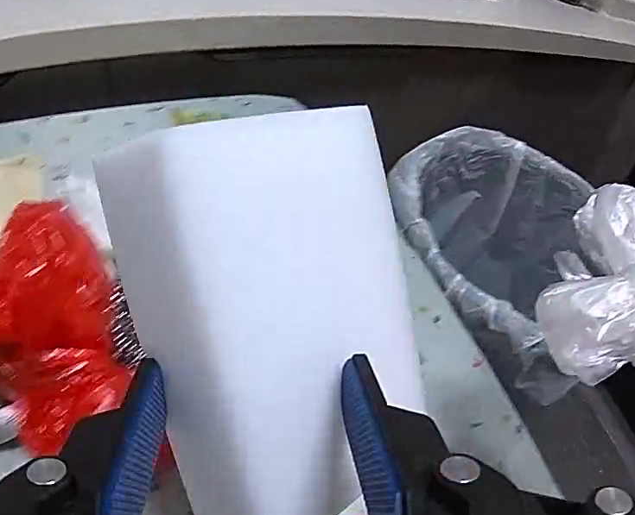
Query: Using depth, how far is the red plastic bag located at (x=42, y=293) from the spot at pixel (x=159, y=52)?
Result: 38.2 cm
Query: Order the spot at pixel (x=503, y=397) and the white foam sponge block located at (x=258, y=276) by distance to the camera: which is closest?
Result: The white foam sponge block located at (x=258, y=276)
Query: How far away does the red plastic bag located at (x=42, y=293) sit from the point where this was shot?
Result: 21.0 cm
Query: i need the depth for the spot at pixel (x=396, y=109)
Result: 73.2 cm
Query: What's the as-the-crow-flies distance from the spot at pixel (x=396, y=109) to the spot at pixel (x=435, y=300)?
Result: 42.7 cm
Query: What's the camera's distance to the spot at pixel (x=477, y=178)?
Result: 55.9 cm
